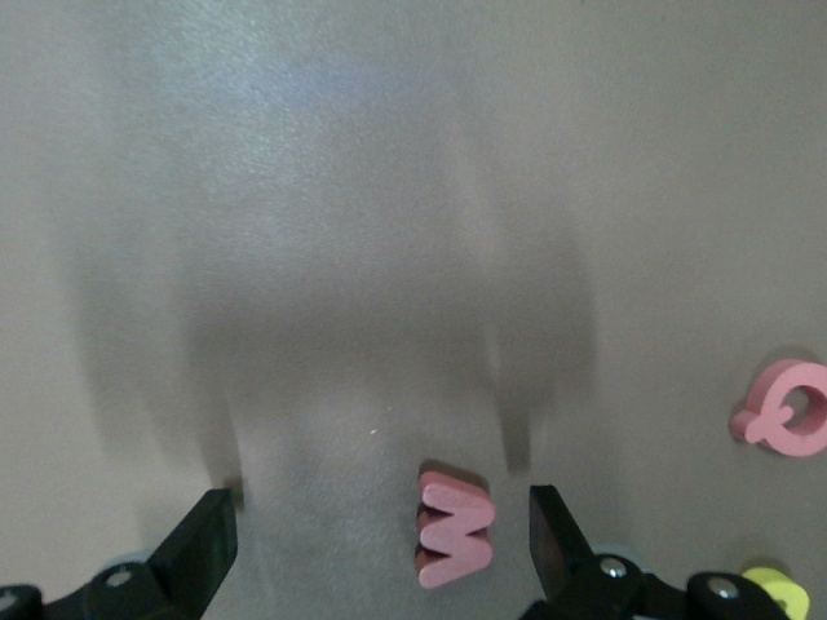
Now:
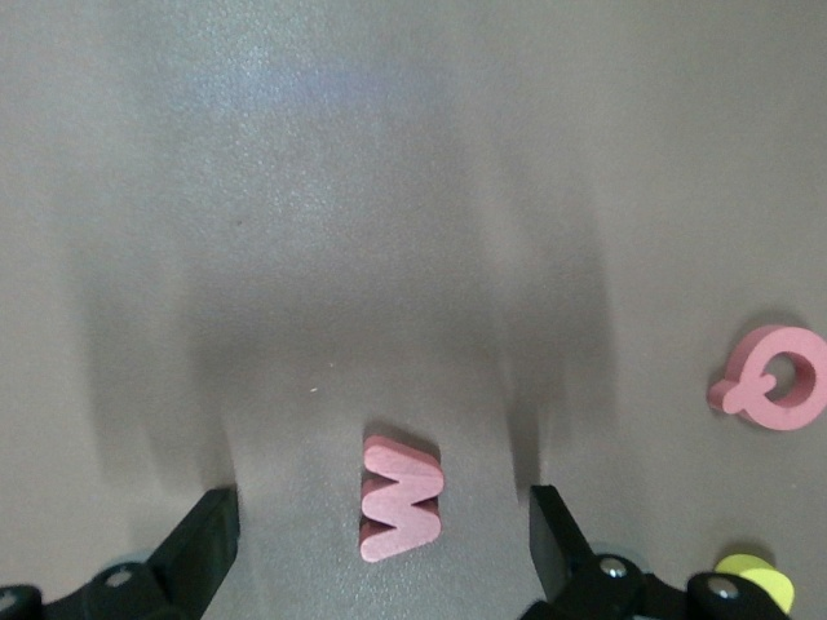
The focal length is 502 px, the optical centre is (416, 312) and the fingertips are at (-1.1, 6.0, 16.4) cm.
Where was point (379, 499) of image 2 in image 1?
[436, 531]
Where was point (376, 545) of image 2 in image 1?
[433, 573]
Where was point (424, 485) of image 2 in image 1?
[477, 516]
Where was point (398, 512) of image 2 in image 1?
[453, 541]
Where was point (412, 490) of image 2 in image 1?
[466, 521]
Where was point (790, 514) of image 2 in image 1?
[804, 530]
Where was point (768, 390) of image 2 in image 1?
[786, 420]
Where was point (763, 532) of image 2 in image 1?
[780, 547]
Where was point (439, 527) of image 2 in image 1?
[491, 554]
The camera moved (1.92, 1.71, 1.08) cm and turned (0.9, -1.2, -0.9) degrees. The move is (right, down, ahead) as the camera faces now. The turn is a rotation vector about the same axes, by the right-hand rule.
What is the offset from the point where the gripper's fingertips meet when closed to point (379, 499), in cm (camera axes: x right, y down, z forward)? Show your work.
In image 1: (436, 531)
Lens distortion: small
With the camera's turn undone = (436, 531) rotated by (-0.9, 1.2, 0.9) degrees = (443, 541)
Disparity in x = 443 − 379 = 64 px
Pixels from centre = 443 − 416 = 27 px
Depth = (focal length × move right − pixels from centre × move ahead) ÷ disparity = (502 × 1.92 − 27 × 1.08) ÷ 64 = (963.84 − 29.16) ÷ 64 = 934.68 ÷ 64 = 14.6 cm
Right of the camera = (x − centre x) × depth ÷ focal length = (379 − 416) × 14.6 ÷ 502 = -1.1 cm
Down from the camera = (y − centre y) × depth ÷ focal length = (499 − 312) × 14.6 ÷ 502 = 5.4 cm
From the fingertips = (right, down, depth) − fingertips = (-1.1, 5.4, 14.6) − (-1.1, 6.0, 16.4) = (0.0, -0.6, -1.8) cm
Between the fingers? yes
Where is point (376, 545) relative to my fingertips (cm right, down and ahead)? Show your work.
In image 1: (433, 573)
Lens distortion: small
With the camera's turn undone = (433, 573) rotated by (-0.9, 1.2, 0.9) degrees = (440, 584)
Disparity in x = 440 − 376 = 64 px
Pixels from centre = 440 − 416 = 24 px
Depth = (focal length × move right − pixels from centre × move ahead) ÷ disparity = (502 × 1.92 − 24 × 1.08) ÷ 64 = (963.84 − 25.92) ÷ 64 = 937.92 ÷ 64 = 14.7 cm
Right of the camera = (x − centre x) × depth ÷ focal length = (376 − 416) × 14.7 ÷ 502 = -1.2 cm
Down from the camera = (y − centre y) × depth ÷ focal length = (545 − 312) × 14.7 ÷ 502 = 6.8 cm
From the fingertips = (right, down, depth) − fingertips = (-1.2, 6.8, 14.7) − (-1.1, 6.0, 16.4) = (-0.1, 0.8, -1.7) cm
Between the fingers? yes
